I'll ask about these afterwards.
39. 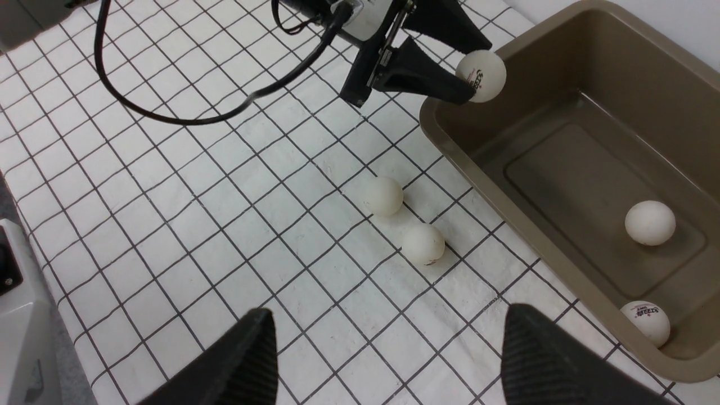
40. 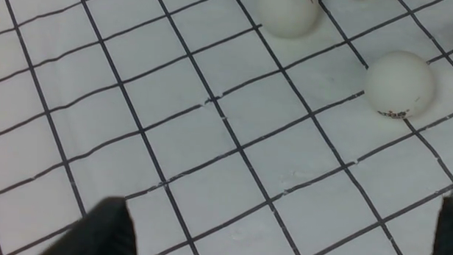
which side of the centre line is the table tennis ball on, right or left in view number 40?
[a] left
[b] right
[b] right
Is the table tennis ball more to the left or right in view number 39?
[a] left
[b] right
[b] right
